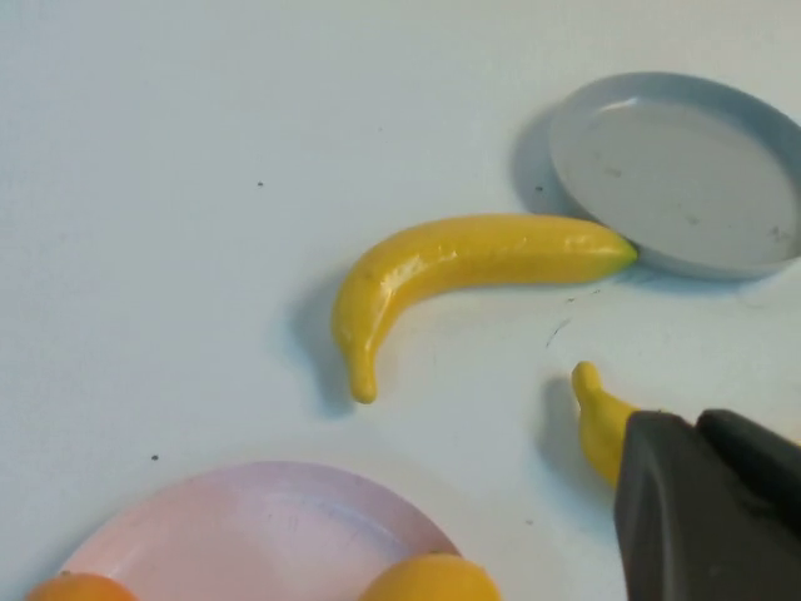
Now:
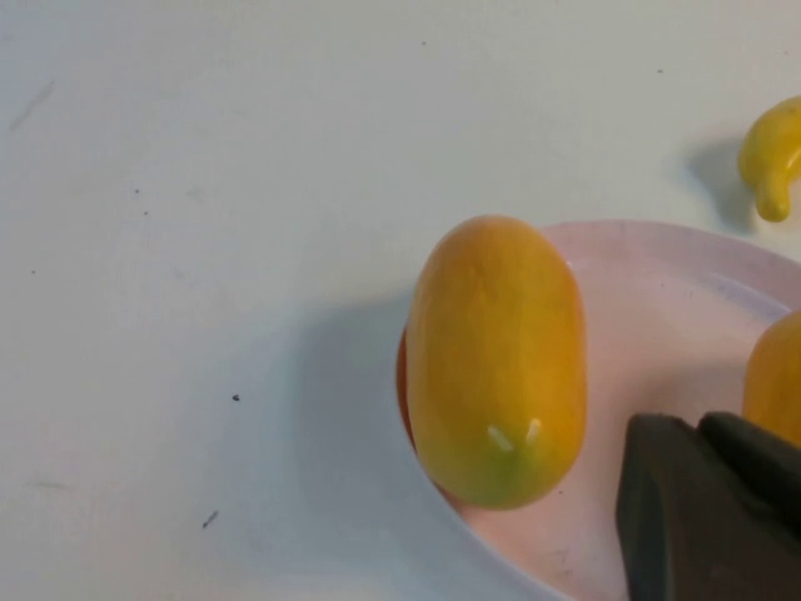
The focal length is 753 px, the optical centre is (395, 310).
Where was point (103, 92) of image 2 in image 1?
out of view
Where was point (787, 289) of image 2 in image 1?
[376, 502]
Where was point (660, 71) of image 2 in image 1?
[260, 182]
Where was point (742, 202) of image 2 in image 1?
[340, 372]
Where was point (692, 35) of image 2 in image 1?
[290, 119]
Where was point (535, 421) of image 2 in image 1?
out of view
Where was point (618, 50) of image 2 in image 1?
[216, 156]
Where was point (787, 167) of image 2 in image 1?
[369, 345]
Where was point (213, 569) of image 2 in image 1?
out of view
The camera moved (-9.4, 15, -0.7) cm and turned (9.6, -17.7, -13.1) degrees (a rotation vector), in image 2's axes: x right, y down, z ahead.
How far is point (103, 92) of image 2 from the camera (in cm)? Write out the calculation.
Match in image 1: out of view, so can't triangulate
Depth ~ 45.3 cm
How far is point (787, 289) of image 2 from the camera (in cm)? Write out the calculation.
Match in image 1: (376, 502)
Lens distortion: small
Without the rotation = (376, 502) rotated by (-9.6, 17.7, 13.1) degrees = (555, 670)
Disparity in y = 670 - 289 = 381 px
Pixels from centre = 670 - 310 = 360 px
Depth = (focal length * move down - pixels from centre * move ahead) / disparity = (753 * 15 - 360 * (-0.7)) / 381 = (11295 - (-252)) / 381 = 11547 / 381 = 30.3 cm
